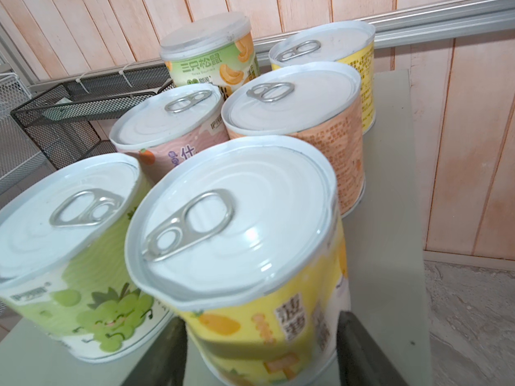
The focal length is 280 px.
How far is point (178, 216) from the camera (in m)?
0.10
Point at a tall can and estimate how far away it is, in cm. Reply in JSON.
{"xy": [47, 254], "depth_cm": 10.4}
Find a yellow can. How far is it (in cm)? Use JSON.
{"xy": [335, 42], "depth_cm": 19.4}
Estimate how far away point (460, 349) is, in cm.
38.4
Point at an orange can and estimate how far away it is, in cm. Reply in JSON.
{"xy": [302, 102], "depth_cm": 14.1}
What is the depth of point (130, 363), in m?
0.13
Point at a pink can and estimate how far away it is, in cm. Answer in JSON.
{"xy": [173, 125], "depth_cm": 16.5}
